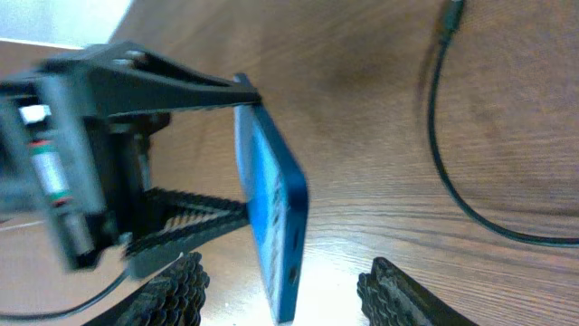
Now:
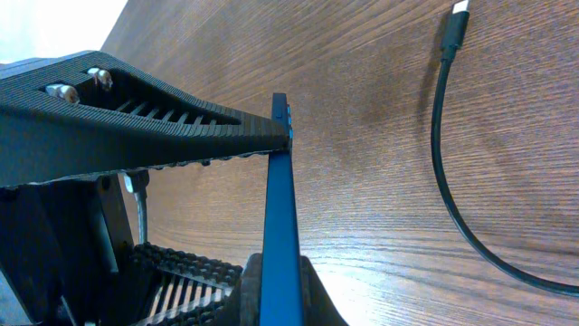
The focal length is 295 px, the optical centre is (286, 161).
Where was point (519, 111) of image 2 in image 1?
[507, 90]
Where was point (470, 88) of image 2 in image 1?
[465, 68]
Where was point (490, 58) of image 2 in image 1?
[484, 41]
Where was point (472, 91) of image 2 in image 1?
[466, 71]
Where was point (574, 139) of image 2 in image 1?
[550, 113]
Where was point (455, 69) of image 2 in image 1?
[452, 51]
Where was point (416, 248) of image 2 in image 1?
[412, 213]
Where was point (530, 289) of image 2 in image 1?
[507, 244]
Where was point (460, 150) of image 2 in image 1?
[454, 125]
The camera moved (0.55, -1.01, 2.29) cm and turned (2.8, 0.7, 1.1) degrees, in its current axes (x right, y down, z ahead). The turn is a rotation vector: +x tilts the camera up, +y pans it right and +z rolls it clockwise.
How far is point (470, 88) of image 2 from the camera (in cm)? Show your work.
Match in image 1: (465, 68)
Lens distortion: small
Corrected for the turn = (465, 68) rotated by (-2.8, -0.7, -1.1) degrees = (456, 81)
Parallax in x = 456 - 470 = -14 px
Pixels from centre = 456 - 286 = 170 px
Depth = (focal length × move right - pixels from centre × move ahead) / parallax = (295 × 0.55 - 170 × 2.29) / (-14) = (162.25 - 389.3) / (-14) = -227.05 / (-14) = 16.2 cm
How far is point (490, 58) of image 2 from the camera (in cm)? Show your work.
Match in image 1: (484, 41)
Lens distortion: small
Corrected for the turn = (484, 41) rotated by (-2.8, -0.7, -1.1) degrees = (473, 55)
Parallax in x = 473 - 490 = -17 px
Pixels from centre = 473 - 286 = 187 px
Depth = (focal length × move right - pixels from centre × move ahead) / parallax = (295 × 0.55 - 187 × 2.29) / (-17) = (162.25 - 428.23) / (-17) = -265.98 / (-17) = 15.6 cm
